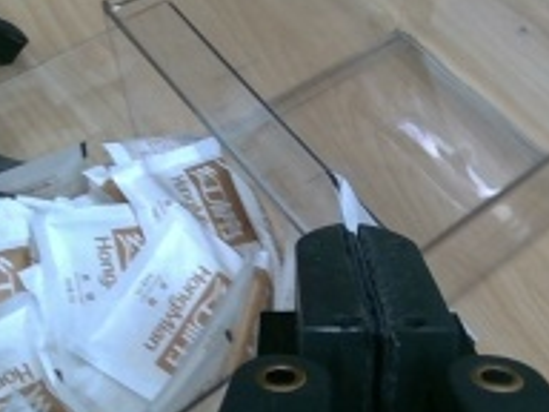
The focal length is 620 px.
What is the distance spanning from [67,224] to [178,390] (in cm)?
8.2

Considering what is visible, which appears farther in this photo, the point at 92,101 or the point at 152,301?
the point at 92,101

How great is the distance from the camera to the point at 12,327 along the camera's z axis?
209 millimetres

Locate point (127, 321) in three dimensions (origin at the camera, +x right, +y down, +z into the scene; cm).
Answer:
(-5.4, 4.3, 22.8)

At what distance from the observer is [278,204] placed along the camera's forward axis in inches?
7.87

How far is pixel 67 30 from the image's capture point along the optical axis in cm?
39.7

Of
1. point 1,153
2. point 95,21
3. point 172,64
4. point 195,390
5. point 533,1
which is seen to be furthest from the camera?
point 95,21

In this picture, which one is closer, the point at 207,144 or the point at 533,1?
the point at 207,144

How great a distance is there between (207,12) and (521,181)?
0.514 feet

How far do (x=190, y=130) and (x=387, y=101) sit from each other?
0.13m

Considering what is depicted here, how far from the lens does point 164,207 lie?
255mm

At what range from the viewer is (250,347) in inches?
8.70

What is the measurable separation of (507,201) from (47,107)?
0.18 metres

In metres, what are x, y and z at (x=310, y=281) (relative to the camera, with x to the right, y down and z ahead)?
(0.005, 0.011, 0.093)

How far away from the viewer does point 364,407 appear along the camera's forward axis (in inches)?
3.17

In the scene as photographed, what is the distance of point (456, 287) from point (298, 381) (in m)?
0.23

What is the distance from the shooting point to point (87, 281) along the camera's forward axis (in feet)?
0.77

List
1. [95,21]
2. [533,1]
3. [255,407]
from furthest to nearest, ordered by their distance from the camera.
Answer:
[95,21] > [533,1] > [255,407]

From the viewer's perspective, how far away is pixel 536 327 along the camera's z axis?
295 mm

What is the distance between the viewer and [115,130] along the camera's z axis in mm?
301

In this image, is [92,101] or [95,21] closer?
[92,101]

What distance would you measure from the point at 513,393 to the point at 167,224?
7.44 inches

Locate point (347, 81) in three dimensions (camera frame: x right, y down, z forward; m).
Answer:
(0.044, -0.075, 0.378)
